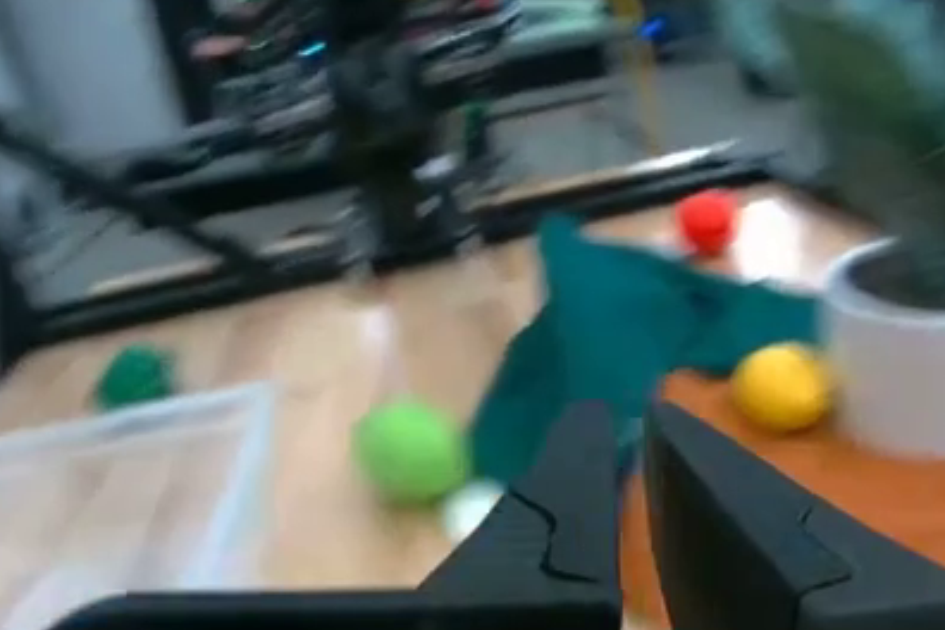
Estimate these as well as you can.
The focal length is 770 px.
In the camera image, is it false that the green fruit at pixel (411, 449) isn't on the yellow toy lemon's right? Answer in JSON. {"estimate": "no"}
Explaining to a person looking back at the camera: is the green fruit at pixel (411, 449) on their right or left relative to the yellow toy lemon? Answer in JSON. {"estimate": "right"}
If the teal cloth at pixel (638, 318) must end up exactly halfway across the photo, which way does it travel, left or right? Answer in JSON. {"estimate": "left"}
